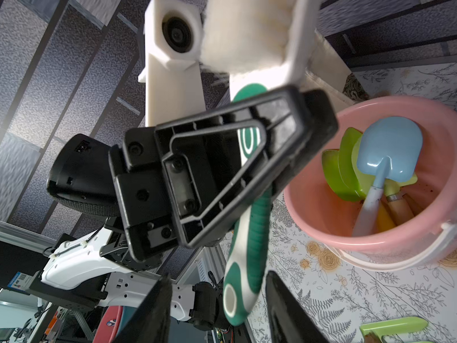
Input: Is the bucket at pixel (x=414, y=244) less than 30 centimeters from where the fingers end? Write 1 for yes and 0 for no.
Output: 1
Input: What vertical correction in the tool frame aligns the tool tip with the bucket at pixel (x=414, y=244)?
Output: In the gripper frame, the vertical correction needed to align with the bucket at pixel (x=414, y=244) is 6.7 centimeters down.
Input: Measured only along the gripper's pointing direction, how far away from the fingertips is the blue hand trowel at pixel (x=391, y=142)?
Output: The approach depth from the fingertips to the blue hand trowel at pixel (x=391, y=142) is about 20.9 centimeters.
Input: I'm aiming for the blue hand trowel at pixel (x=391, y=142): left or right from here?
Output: Horizontally, the blue hand trowel at pixel (x=391, y=142) is offset from the gripper to the right.
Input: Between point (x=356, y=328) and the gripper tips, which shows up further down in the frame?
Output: Point (x=356, y=328) is further down in the frame.
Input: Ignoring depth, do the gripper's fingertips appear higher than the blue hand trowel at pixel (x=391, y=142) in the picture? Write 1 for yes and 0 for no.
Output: 0.
